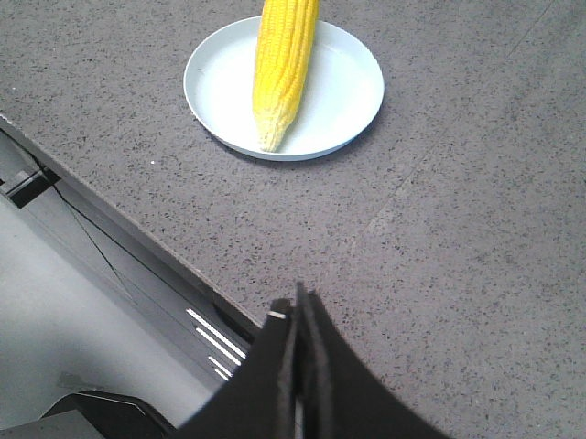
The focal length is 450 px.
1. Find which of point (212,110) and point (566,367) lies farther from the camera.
Point (212,110).
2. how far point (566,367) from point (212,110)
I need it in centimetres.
Approximately 34.3 cm.
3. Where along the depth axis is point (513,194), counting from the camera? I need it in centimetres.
Approximately 38.4 cm.
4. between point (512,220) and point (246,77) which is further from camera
Point (246,77).
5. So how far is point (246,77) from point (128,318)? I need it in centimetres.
Approximately 80.1 cm.
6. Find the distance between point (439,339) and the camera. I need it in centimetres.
Approximately 31.5 cm.
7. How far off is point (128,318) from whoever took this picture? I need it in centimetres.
Approximately 105.9 cm.
